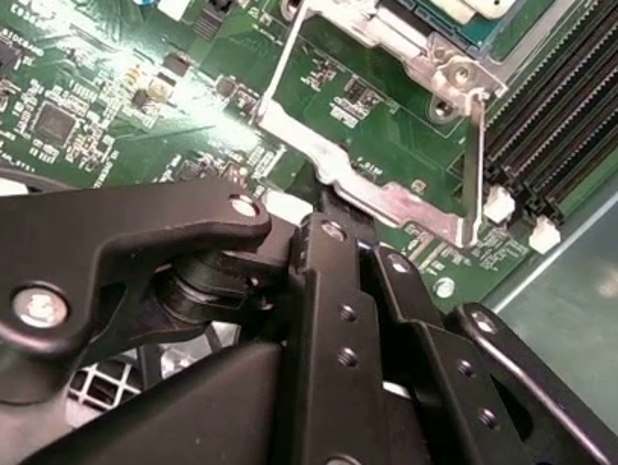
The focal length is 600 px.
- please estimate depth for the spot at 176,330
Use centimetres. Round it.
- It's roughly 11 centimetres from the lens.
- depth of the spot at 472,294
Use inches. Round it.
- Depth: 9 inches.
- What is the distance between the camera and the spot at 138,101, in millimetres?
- Depth: 186 millimetres.
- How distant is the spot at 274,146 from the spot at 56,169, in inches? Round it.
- Approximately 3 inches.
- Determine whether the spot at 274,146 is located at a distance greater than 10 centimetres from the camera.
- Yes
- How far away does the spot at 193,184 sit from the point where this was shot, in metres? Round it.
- I'd estimate 0.12 metres.
